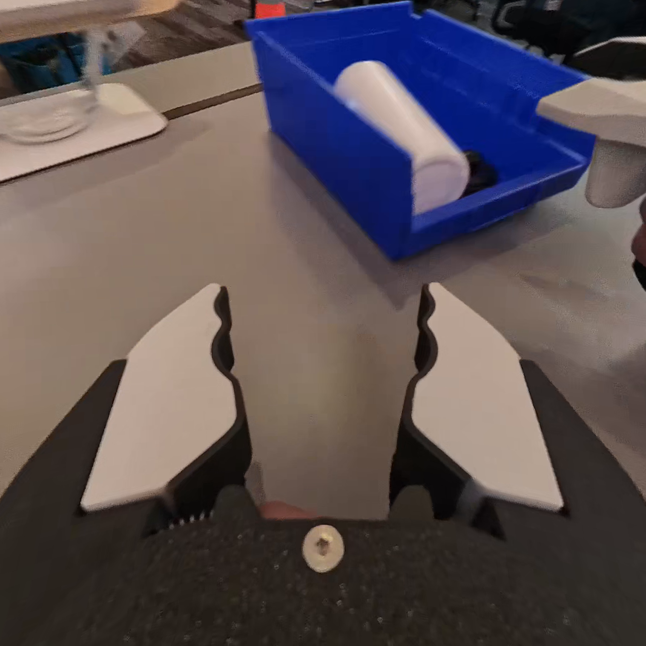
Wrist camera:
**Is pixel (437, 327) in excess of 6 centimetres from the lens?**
Yes.

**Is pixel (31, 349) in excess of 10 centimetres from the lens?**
Yes.

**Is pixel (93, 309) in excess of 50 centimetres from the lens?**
No.

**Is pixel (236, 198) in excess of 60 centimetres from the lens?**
No.

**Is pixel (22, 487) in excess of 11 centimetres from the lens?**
No.

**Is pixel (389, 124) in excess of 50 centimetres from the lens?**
No.

